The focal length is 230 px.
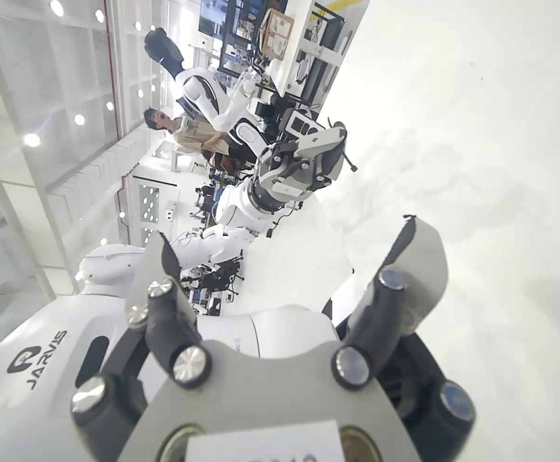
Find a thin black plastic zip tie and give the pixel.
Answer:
(349,162)

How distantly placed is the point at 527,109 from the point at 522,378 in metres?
0.221

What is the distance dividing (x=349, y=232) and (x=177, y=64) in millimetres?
1722

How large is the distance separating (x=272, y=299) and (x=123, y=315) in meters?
2.377

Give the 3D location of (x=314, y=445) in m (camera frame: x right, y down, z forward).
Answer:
(0.007, 0.045, 0.046)

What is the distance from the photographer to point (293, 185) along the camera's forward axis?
259mm

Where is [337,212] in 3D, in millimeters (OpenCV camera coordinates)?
(116, -40, 413)

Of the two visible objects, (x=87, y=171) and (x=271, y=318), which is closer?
(x=271, y=318)

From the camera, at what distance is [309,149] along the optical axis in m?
0.210

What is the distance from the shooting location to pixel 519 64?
186 millimetres

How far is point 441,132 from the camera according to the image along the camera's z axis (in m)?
0.247

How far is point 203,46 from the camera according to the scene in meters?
4.056

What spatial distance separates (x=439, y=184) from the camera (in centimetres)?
24.1

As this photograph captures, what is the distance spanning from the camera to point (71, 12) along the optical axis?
305.1cm

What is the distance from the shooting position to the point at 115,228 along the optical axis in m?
5.012

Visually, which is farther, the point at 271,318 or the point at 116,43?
the point at 116,43

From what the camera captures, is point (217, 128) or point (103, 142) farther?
point (103, 142)

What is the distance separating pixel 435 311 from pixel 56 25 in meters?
5.465
